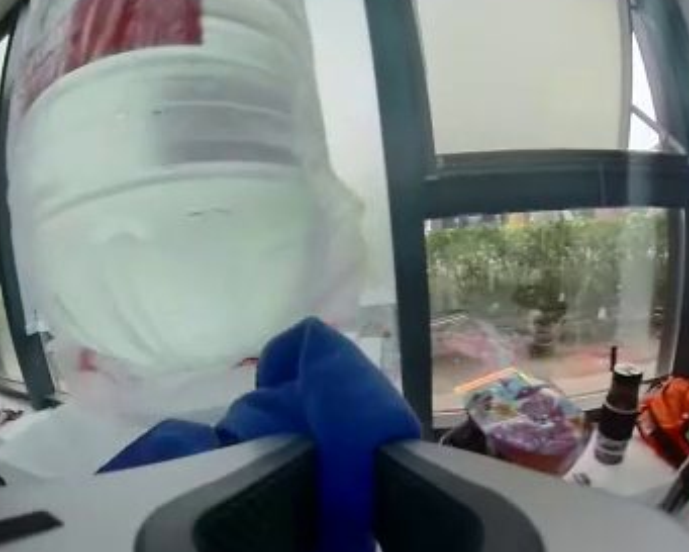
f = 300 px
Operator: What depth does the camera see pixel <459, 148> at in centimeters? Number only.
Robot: 71.9
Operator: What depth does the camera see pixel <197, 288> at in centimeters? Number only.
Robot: 15.7
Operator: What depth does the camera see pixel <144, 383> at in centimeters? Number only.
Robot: 19.1
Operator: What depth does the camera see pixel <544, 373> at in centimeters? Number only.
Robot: 94.2
